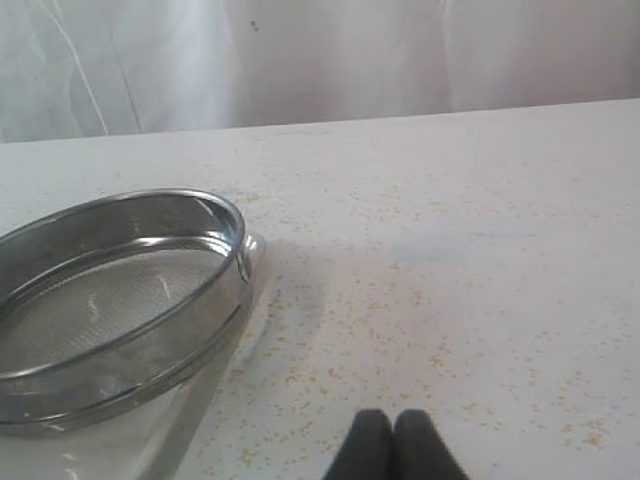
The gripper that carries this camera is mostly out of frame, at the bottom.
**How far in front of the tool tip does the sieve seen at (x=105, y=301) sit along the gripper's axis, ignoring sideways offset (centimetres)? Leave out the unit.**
33.7

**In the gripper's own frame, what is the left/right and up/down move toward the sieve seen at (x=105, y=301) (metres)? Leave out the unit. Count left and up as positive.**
+0.194, -0.098

